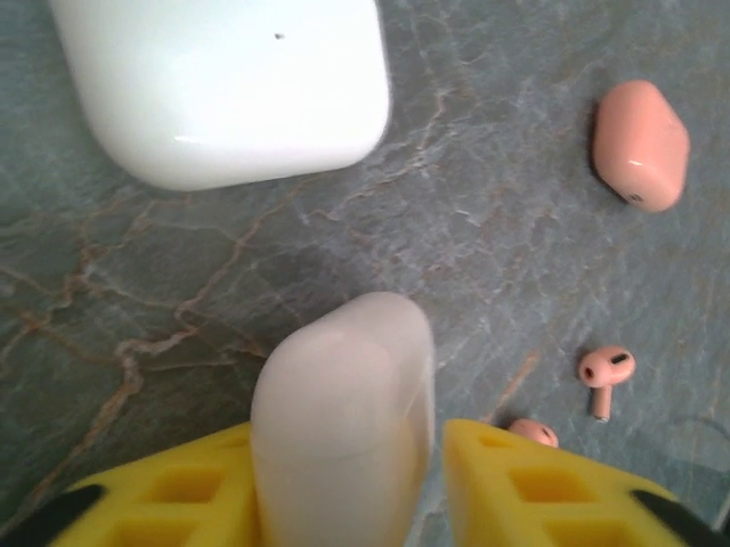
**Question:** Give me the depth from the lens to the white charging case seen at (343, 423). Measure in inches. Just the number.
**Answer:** 2.3

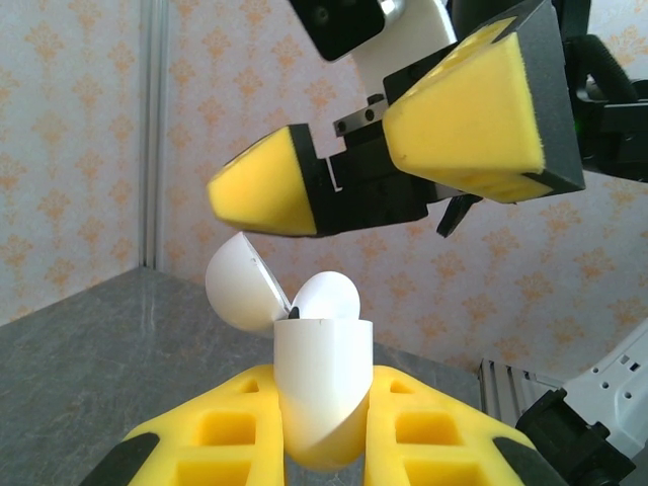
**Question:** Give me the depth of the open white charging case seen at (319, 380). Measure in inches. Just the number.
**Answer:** 2.8

